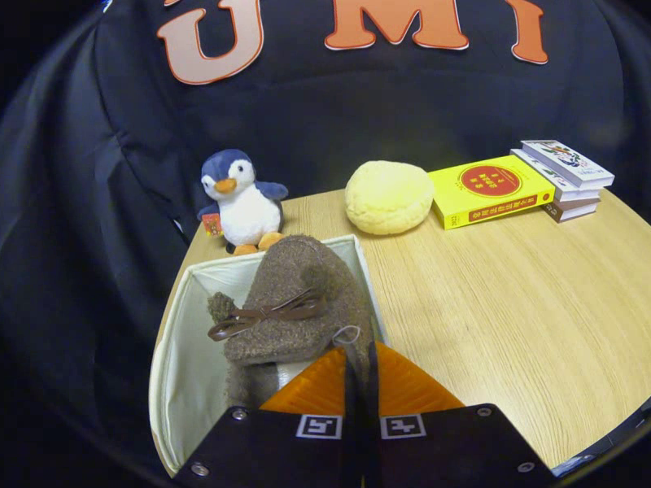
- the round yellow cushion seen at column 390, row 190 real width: 16 cm
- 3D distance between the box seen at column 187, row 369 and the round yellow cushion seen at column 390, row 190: 41 cm
